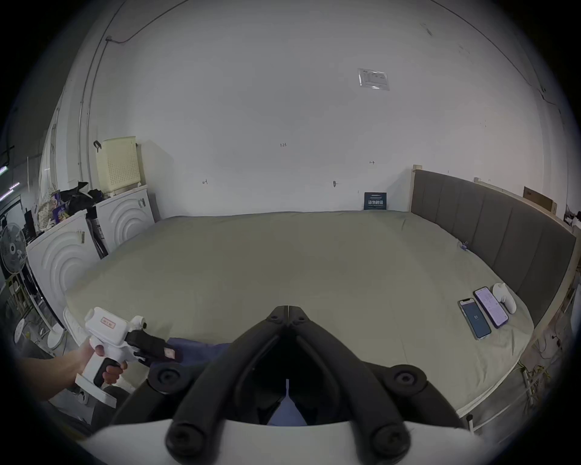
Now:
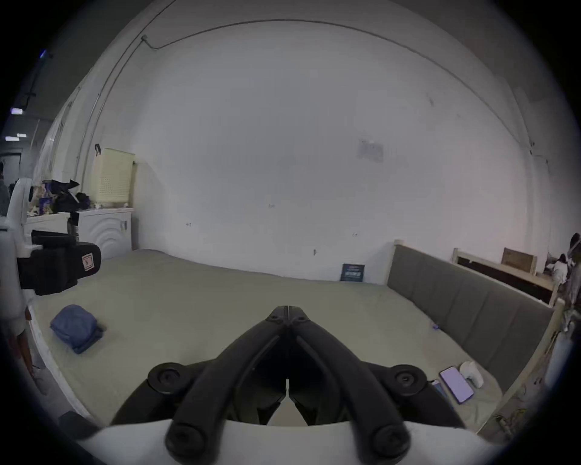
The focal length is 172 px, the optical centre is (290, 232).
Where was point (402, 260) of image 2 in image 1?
[423, 185]
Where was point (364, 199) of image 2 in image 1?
[375, 126]
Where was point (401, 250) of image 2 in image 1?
[421, 175]
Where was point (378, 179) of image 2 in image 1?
[386, 106]
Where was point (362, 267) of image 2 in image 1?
[384, 195]
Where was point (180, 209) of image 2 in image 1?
[193, 170]
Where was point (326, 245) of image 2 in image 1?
[344, 176]
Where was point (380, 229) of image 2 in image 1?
[397, 156]
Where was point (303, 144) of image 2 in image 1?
[303, 81]
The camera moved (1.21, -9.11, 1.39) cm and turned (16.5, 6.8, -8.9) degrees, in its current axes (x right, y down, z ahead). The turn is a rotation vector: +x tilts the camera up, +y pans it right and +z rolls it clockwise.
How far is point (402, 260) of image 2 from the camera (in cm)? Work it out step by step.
In image 1: (423, 185)
Lens distortion: too large to triangulate
Depth ≈ 96.0 cm
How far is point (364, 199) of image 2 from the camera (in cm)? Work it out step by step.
In image 1: (375, 126)
Lens distortion: too large to triangulate
Depth ≈ 112.7 cm
